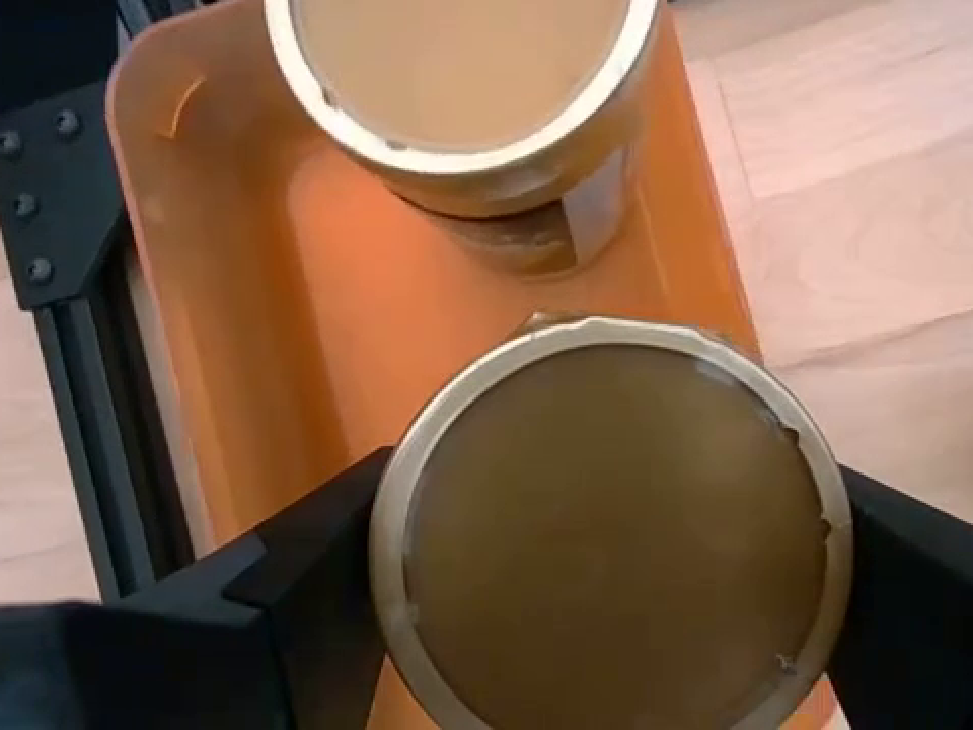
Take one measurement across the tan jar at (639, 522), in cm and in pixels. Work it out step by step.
Real size ≈ 6.0 cm
Endpoints: (371, 522), (852, 522)
Apparent size = 852 − 371 = 481 px
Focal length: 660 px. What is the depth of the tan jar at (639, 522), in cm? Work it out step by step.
Depth = focal length × real size ÷ apparent size = 660 × 6.0 ÷ 481 = 8.2 cm
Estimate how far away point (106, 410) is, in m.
0.202
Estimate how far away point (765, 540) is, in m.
0.083
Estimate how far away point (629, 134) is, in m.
0.115
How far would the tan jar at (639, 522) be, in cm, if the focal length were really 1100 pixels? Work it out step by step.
Depth = focal length × real size ÷ apparent size = 1100 × 6.0 ÷ 481 = 13.7 cm
